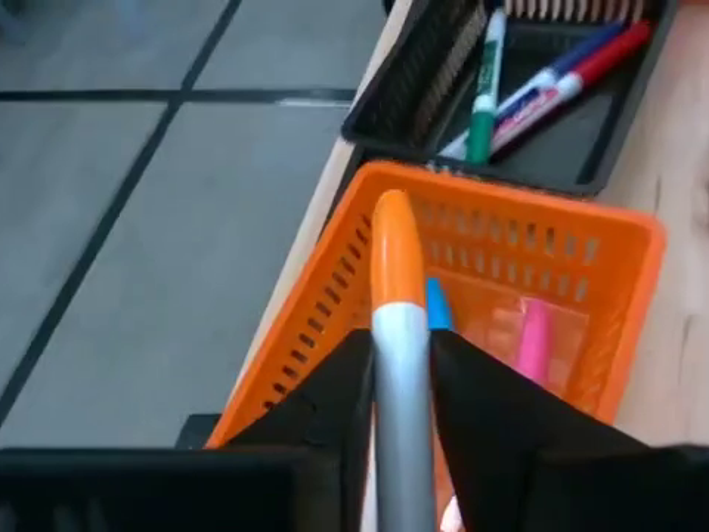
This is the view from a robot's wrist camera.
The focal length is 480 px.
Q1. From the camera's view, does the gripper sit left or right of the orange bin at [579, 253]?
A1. left

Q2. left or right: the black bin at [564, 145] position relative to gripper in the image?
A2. right

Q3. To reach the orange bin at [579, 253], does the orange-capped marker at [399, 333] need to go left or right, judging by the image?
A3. right

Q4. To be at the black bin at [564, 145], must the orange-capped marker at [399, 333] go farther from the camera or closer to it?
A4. farther

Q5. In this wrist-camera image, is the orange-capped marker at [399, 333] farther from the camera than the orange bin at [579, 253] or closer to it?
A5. closer

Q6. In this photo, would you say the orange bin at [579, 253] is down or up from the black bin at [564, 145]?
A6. down

